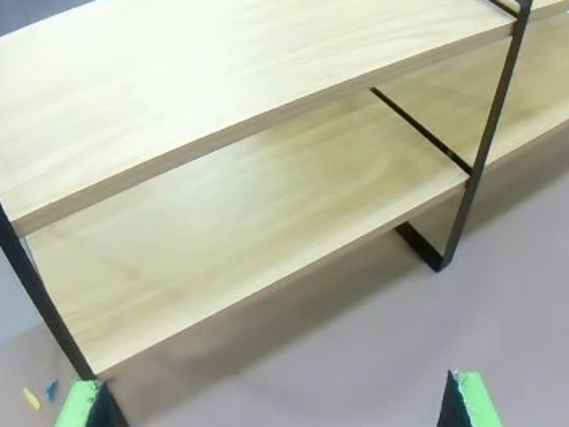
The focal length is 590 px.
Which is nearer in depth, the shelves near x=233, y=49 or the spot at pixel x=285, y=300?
The shelves near x=233, y=49

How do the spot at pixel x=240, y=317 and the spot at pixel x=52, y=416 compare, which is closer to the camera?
The spot at pixel x=52, y=416

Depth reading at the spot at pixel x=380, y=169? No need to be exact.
568 millimeters

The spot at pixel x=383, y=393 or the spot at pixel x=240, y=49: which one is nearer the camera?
The spot at pixel x=240, y=49

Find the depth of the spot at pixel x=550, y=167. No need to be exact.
799 millimeters

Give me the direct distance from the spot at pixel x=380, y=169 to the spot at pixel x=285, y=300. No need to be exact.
192 millimeters

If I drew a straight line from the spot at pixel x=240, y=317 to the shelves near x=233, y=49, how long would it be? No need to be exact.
344 millimeters

